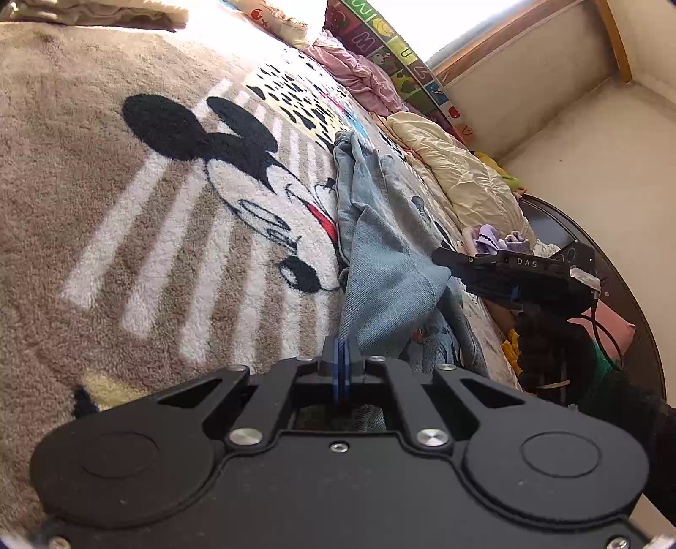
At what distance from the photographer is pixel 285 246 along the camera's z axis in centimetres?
18.4

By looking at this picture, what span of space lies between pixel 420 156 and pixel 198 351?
3.957 feet

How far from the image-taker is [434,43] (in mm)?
1463

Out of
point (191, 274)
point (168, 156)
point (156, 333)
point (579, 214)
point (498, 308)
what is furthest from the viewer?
point (579, 214)

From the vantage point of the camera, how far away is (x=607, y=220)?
3.953ft

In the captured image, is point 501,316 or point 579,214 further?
point 579,214

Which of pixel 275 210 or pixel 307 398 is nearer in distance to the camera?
pixel 307 398

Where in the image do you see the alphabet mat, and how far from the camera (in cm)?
[406, 51], 138.3 cm

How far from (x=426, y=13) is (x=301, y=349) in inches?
79.11

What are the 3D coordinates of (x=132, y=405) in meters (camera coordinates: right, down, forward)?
(-0.052, 0.034, 0.061)

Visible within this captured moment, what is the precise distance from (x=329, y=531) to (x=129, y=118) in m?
0.196

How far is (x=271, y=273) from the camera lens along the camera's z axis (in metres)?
0.162

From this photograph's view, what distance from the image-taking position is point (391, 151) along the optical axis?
3.082 ft

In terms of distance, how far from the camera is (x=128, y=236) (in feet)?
0.338

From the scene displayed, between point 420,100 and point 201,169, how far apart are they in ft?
6.024

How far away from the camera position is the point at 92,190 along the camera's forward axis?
9.6 centimetres

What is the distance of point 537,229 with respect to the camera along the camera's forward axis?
4.721 ft

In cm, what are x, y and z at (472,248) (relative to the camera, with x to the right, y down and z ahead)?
(32.7, -5.8, 72.4)
